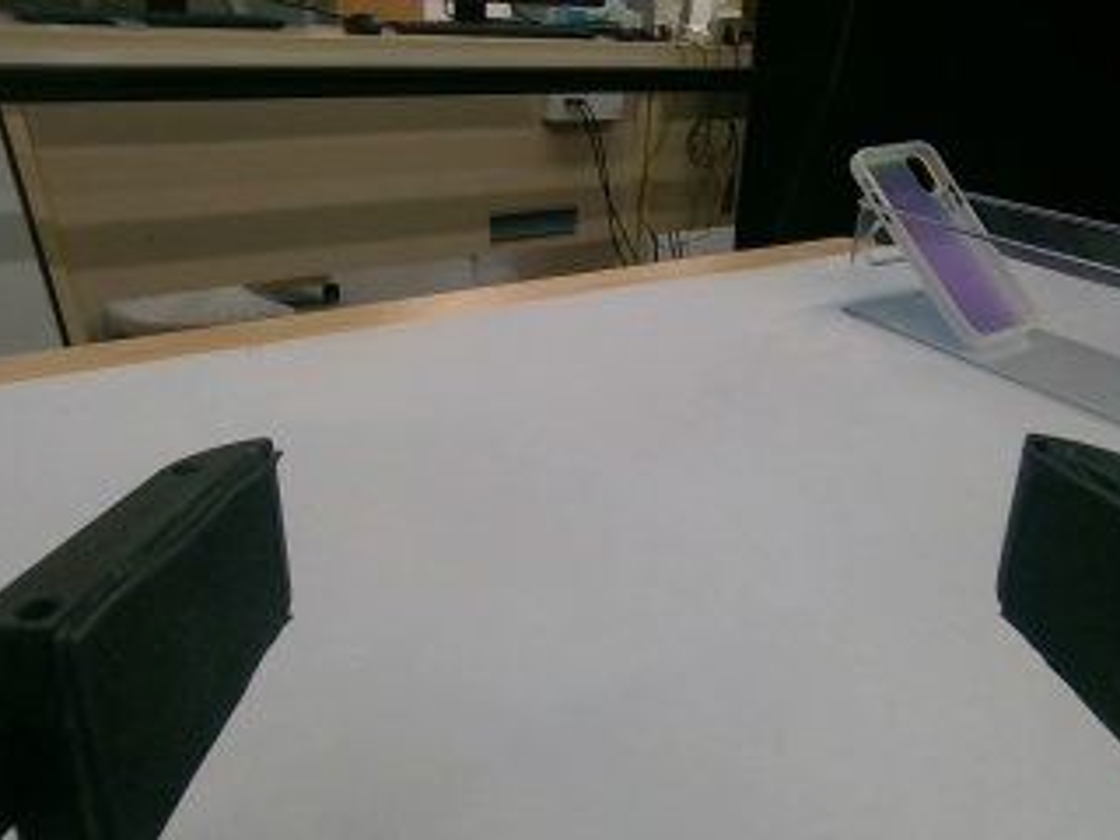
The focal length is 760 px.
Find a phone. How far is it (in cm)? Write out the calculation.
Position in the image: (901, 176)
Endpoints: (883, 147), (1007, 338)
Size in pixels = √((1007 - 883)² + (338 - 147)²) = 228 px
Actual size ≈ 14.7 cm
Depth = focal length · actual size / size in pixels = 760 · 14.7 / 228 = 49.0 cm
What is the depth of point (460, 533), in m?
0.277
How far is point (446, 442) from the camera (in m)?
0.335
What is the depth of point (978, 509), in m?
0.302
